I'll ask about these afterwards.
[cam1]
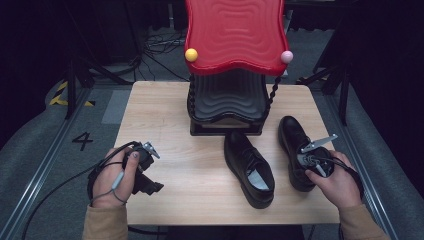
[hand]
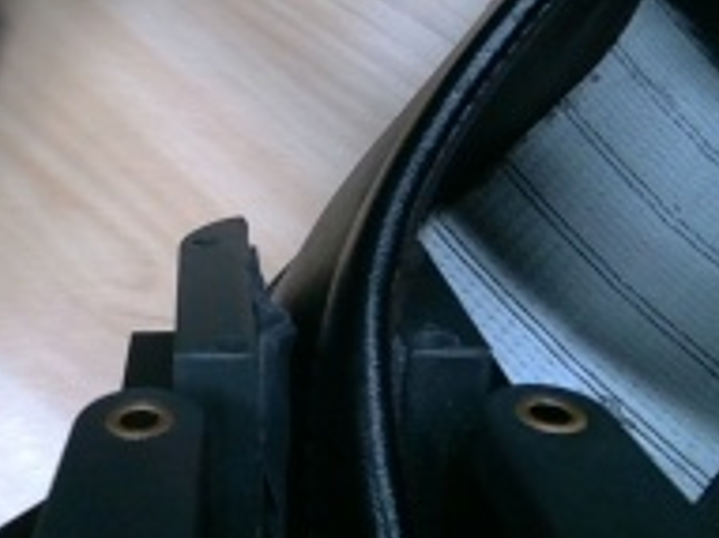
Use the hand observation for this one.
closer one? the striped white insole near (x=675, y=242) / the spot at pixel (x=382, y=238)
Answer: the spot at pixel (x=382, y=238)
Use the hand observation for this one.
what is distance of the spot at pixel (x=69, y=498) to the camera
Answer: 59 mm
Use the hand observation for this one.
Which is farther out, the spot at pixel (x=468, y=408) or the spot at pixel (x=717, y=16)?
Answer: the spot at pixel (x=717, y=16)
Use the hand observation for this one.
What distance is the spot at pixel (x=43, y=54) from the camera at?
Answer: 177 mm
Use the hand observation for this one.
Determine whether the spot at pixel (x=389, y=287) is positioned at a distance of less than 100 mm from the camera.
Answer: yes
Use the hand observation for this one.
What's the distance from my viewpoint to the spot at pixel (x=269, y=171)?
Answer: 182 mm
